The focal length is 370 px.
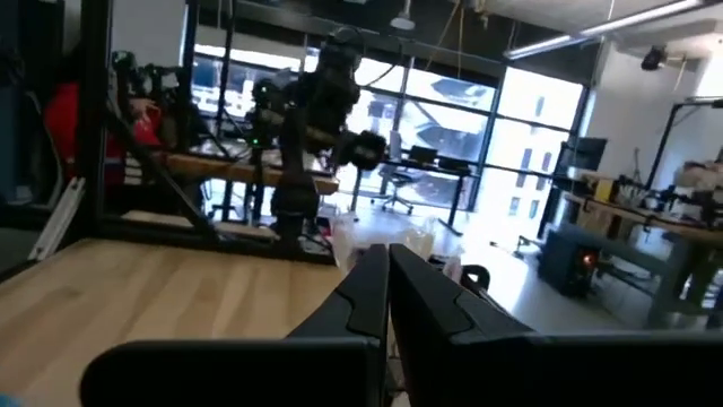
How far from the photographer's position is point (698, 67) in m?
4.164

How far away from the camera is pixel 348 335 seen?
2.30 inches

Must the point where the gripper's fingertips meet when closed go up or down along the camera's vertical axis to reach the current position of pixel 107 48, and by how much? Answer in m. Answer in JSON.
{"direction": "up", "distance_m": 0.269}

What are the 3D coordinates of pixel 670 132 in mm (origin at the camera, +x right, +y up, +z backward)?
(2977, 639, -3465)

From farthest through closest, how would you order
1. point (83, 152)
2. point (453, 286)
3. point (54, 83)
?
point (54, 83) > point (83, 152) > point (453, 286)

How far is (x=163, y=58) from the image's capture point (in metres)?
3.195

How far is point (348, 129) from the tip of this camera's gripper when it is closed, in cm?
42.5

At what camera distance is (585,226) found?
3.582 m

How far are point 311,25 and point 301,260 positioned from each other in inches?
148.66

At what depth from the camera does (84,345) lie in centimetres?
38.6

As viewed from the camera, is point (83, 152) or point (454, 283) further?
point (83, 152)

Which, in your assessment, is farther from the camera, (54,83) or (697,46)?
(697,46)

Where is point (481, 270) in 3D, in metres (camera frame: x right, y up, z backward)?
(0.257, -0.149, -0.770)

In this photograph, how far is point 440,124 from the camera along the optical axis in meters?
4.558

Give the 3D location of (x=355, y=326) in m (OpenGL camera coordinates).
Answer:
(-0.001, -0.021, -0.061)

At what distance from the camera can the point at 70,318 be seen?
1.391 feet

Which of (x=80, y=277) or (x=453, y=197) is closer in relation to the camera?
(x=80, y=277)

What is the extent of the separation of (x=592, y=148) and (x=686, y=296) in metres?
1.565

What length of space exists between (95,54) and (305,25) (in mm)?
3691

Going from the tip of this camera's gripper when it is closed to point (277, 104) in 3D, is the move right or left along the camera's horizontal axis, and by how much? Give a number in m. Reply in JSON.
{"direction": "left", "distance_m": 0.121}

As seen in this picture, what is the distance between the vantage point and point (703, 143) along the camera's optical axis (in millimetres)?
3225

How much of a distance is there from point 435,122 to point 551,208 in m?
1.666

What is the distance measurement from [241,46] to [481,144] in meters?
3.038

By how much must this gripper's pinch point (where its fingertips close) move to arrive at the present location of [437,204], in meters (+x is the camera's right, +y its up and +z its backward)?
(0.955, -0.034, -4.427)

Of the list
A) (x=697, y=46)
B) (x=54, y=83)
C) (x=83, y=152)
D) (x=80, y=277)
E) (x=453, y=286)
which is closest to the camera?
(x=453, y=286)

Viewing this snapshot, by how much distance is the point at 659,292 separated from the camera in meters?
2.729

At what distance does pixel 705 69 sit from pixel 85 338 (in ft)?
19.147
